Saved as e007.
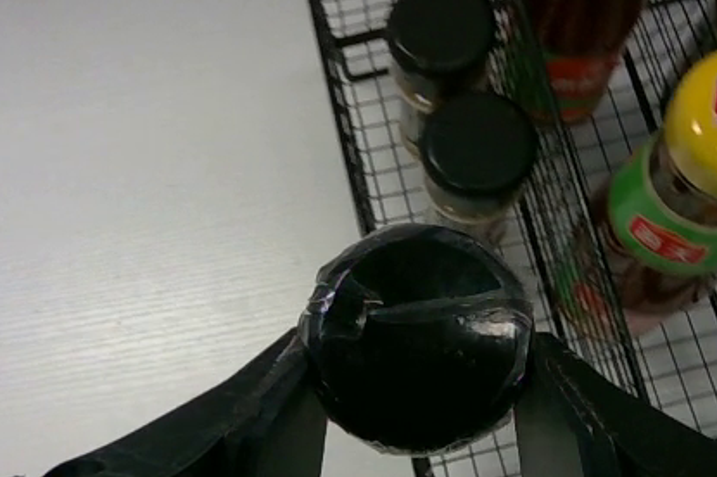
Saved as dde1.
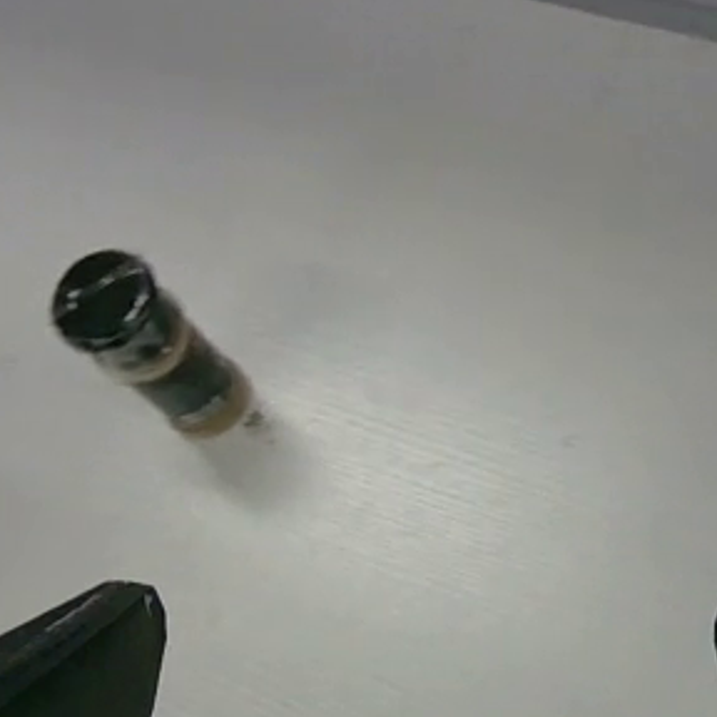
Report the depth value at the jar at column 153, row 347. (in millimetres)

368 mm

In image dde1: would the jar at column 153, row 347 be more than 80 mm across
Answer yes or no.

no

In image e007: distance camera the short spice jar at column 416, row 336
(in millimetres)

118 mm

